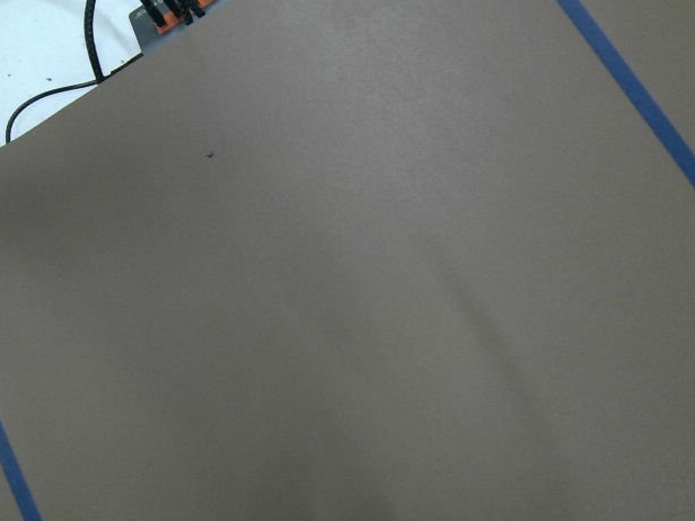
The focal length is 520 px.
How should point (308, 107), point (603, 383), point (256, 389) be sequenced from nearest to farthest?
point (603, 383) → point (256, 389) → point (308, 107)

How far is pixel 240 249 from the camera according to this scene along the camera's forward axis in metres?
0.29

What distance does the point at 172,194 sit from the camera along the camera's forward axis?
306 millimetres

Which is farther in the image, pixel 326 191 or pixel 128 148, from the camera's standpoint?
pixel 128 148

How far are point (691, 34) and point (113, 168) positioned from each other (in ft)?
1.09

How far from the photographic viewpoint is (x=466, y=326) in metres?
0.27

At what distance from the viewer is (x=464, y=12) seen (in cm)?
29.5

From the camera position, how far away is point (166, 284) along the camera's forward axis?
29.7 centimetres

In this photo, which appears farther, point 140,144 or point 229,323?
point 140,144

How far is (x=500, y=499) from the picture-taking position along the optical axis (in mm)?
254

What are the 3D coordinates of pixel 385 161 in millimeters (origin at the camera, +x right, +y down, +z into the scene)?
(21, -55, 290)

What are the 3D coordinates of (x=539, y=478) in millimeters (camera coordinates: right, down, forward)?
(94, 107, 253)

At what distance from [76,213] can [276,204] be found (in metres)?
0.12

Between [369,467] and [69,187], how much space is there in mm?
238

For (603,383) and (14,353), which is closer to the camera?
(603,383)

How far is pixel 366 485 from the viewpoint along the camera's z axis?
0.26 metres

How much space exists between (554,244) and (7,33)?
492mm

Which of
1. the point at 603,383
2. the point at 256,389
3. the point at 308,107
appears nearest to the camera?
the point at 603,383

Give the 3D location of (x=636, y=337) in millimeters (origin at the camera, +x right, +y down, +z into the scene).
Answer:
(144, 38, 257)

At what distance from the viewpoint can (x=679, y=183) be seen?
0.26m

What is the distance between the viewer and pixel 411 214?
0.28m

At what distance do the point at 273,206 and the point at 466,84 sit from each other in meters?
0.13

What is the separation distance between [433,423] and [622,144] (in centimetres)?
17.5
